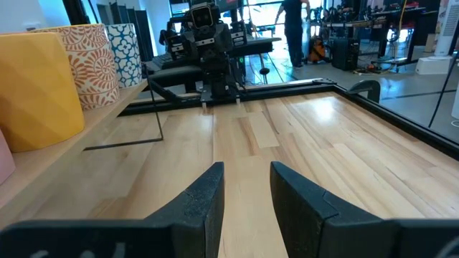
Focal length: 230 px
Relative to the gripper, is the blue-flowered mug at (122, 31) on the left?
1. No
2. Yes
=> 2
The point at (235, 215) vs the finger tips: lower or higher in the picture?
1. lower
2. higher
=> 1
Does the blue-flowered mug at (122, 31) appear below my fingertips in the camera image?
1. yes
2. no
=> 2
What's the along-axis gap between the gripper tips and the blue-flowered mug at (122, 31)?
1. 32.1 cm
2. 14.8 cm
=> 1
